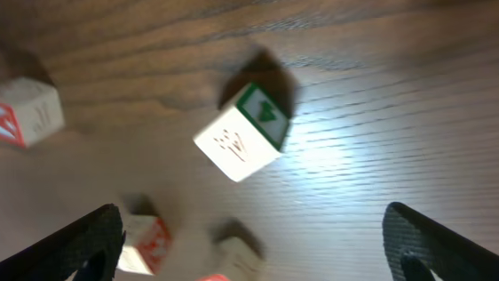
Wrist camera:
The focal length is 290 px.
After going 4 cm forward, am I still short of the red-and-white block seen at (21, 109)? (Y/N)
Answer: Y.
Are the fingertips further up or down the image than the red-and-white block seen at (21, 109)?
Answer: Down.
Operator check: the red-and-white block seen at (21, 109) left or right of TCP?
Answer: left
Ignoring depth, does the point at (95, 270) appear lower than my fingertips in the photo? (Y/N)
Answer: Y.
